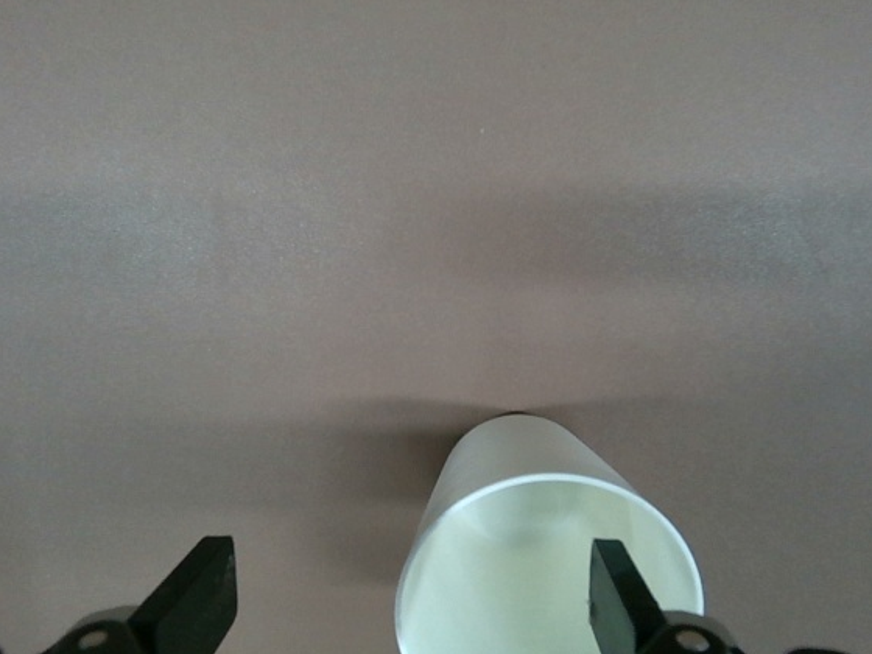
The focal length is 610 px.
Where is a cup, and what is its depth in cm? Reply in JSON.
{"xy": [495, 636], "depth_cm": 18.8}
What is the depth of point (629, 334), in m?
0.221
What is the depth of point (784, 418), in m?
0.226
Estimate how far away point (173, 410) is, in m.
0.229
